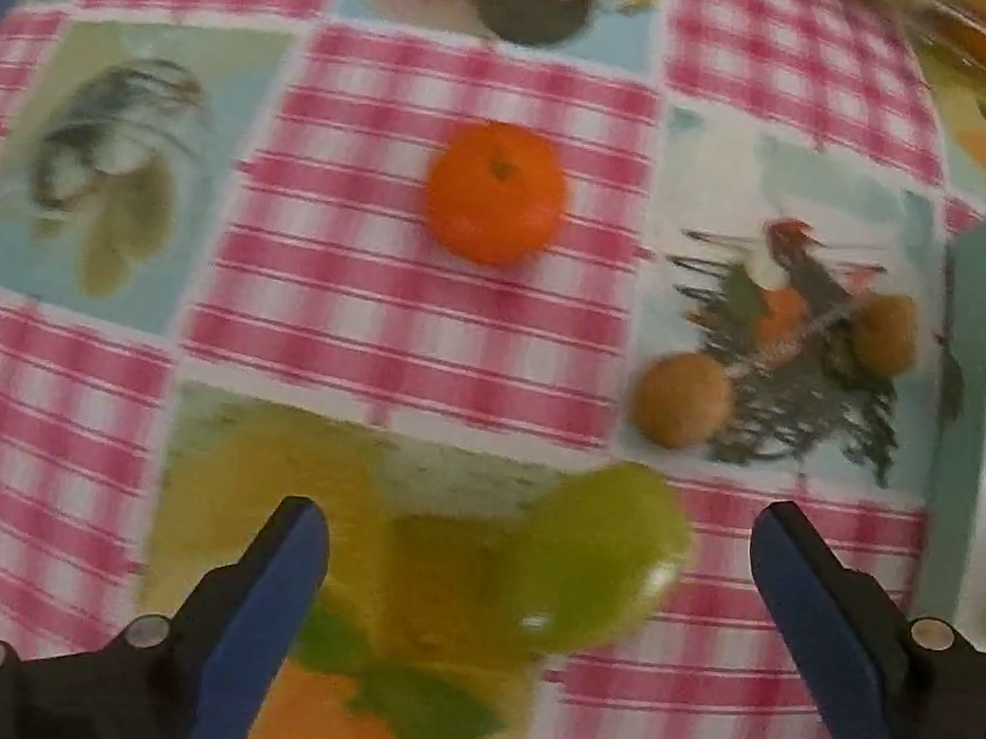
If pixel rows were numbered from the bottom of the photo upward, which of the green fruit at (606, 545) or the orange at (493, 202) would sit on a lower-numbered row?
The green fruit.
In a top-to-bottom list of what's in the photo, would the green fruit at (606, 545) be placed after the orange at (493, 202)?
Yes.
